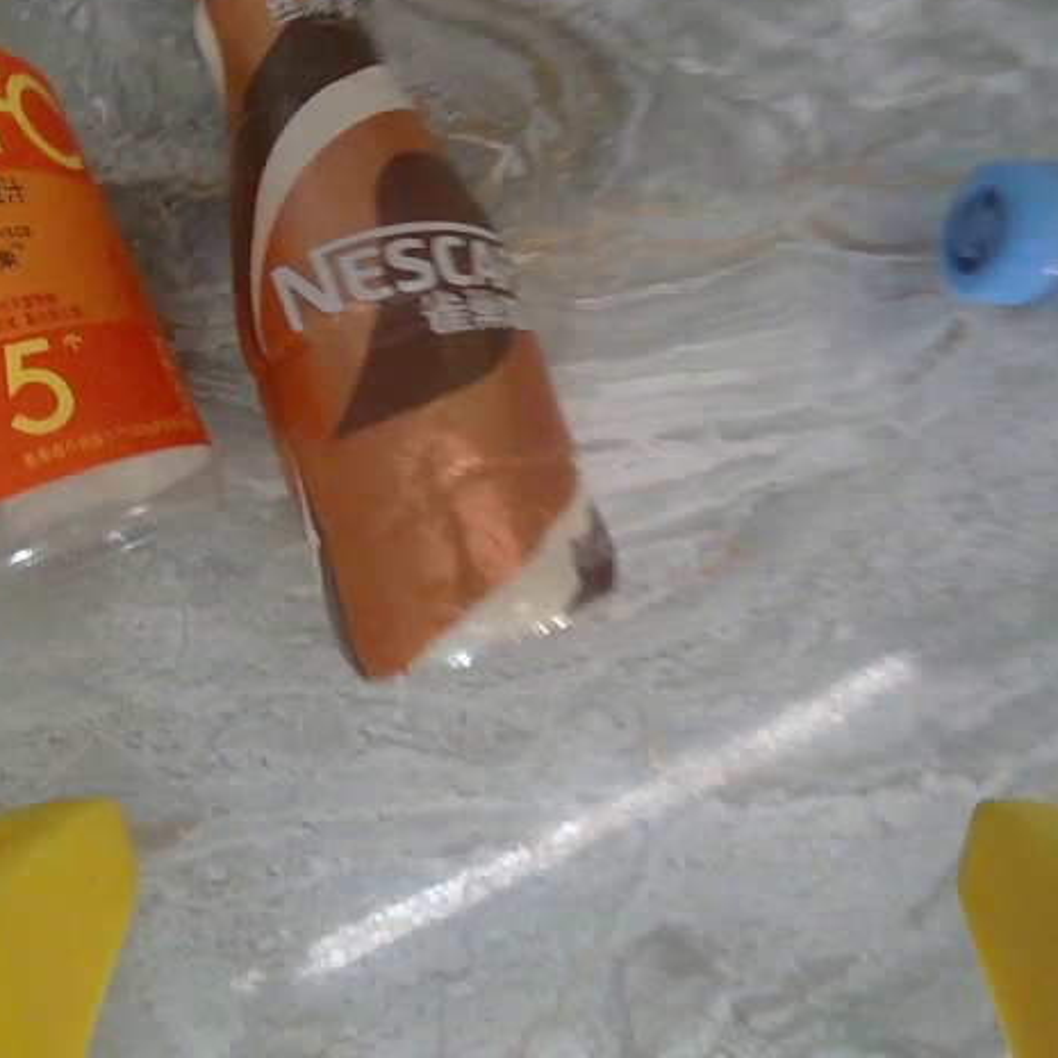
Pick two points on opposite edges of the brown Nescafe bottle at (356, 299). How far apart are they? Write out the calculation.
Actual size ≈ 5.1 cm
Edge pixels: (242, 338), (503, 250)
Size in the image = √((503 − 242)² + (338 − 250)²) = 275 px
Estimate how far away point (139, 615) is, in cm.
20.3
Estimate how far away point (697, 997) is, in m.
0.234
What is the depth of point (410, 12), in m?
0.206
